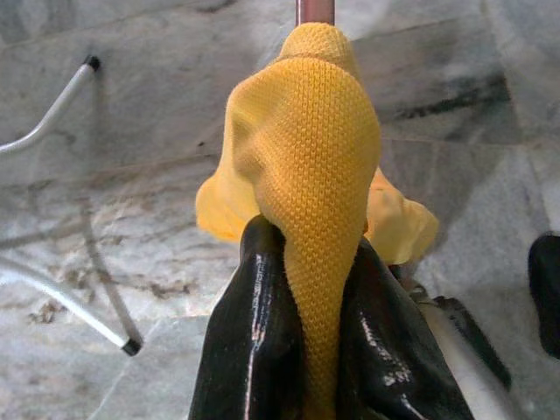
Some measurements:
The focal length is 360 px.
Q: How far away from the viewer does the spot at pixel 546,336 sit? (Unit: cm) Reply in plain English.
A: Roughly 56.2 centimeters from the viewpoint.
Q: What distance is the spot at pixel 372,262 from the camera at? (Unit: cm) Reply in plain English.
A: 6.5 centimeters, roughly.
Q: Compute the depth difference, the spot at pixel 82,51 minus the spot at pixel 456,246. (Unit: cm) Reply in plain English.
A: Around 16.2 centimeters, I think.
Q: how far away is the spot at pixel 505,192 from the camera in this shot
(Unit: cm) Reply in plain English.
A: Maybe 59.0 centimeters.
